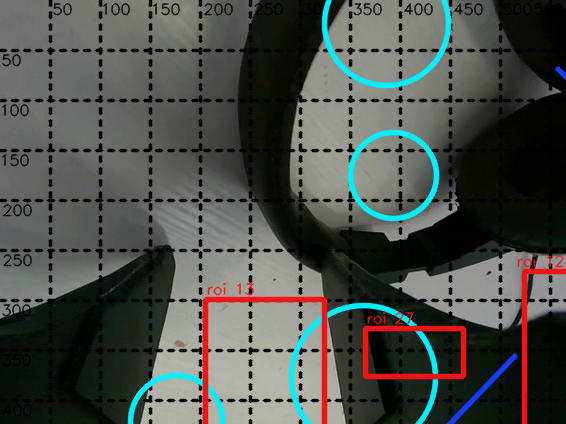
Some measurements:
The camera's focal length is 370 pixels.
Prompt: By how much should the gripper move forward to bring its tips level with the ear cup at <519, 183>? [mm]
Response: ~30mm.

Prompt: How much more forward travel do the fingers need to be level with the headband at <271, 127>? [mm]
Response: ~8mm.

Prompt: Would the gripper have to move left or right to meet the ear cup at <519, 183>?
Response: Right.

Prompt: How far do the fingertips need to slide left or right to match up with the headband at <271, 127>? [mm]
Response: 9mm right.

